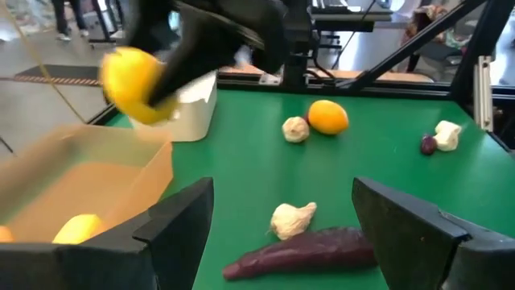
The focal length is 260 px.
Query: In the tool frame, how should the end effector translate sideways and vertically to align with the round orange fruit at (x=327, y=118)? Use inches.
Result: 4.2 inches to the right / 2.0 inches down
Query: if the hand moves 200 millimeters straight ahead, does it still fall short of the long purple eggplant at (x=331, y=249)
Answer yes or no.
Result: no
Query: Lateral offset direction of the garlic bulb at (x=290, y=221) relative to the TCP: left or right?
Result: right
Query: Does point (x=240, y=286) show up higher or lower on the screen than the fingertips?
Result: lower
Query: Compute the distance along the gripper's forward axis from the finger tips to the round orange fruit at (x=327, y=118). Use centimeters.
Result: roughly 34.8 centimeters
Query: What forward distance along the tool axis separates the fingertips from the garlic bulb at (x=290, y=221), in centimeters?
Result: roughly 14.2 centimeters
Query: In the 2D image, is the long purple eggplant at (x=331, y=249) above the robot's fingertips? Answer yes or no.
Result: no
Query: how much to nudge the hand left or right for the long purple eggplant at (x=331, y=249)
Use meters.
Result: 0.059 meters to the right
